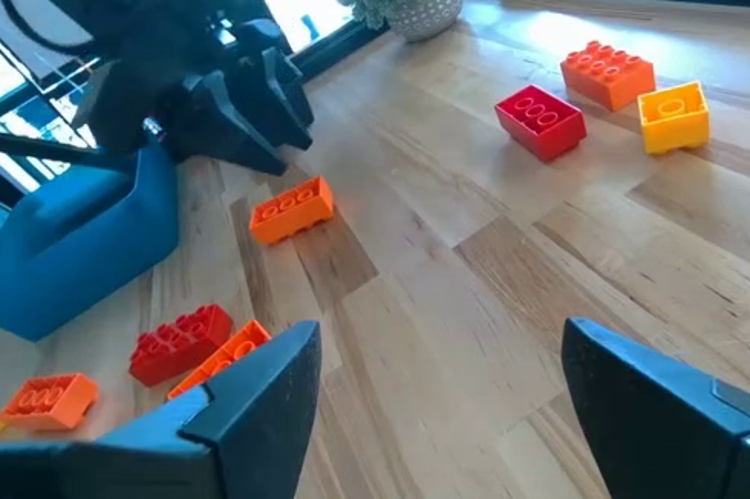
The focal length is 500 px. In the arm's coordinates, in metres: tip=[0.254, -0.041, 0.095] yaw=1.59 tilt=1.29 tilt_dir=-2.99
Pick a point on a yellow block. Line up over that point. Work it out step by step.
Yellow block: pixel (674, 114)
Spot straight below the gripper: below the image
Gap right in the image ≈ 0.116 m
Gap up in the image ≈ 0.184 m
Image right, in the arm's axes = (cos(yaw), sin(yaw)) = (cos(1.59), sin(1.59)) = (-0.019, 1.000)
Image up, in the arm's axes = (-sin(yaw), cos(yaw)) = (-1.000, -0.019)
Move = gap right × image right + gap up × image up = 0.116 × (-0.019, 1.000) + 0.184 × (-1.000, -0.019) = (-0.186, 0.113) m
Goal = tip + move = (0.254, -0.041) + (-0.186, 0.113) = (0.068, 0.072) m
Distance to move = √((-0.186)² + 0.113²) = 0.218 m
Lined up before moving (within 0.02 m)? 0.218 ≥ 0.02, so no
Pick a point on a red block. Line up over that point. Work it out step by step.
Red block: pixel (541, 120)
Spot straight below the gripper: below the image
Gap right in the image ≈ 0.054 m
Gap up in the image ≈ 0.234 m
Image right, in the arm's axes = (cos(yaw), sin(yaw)) = (cos(1.59), sin(1.59)) = (-0.019, 1.000)
Image up, in the arm's axes = (-sin(yaw), cos(yaw)) = (-1.000, -0.019)
Move = gap right × image right + gap up × image up = 0.054 × (-0.019, 1.000) + 0.234 × (-1.000, -0.019) = (-0.235, 0.050) m
Goal = tip + move = (0.254, -0.041) + (-0.235, 0.050) = (0.019, 0.009) m
Distance to move = √((-0.235)² + 0.050²) = 0.240 m
Lined up before moving (within 0.02 m)? 0.240 ≥ 0.02, so no
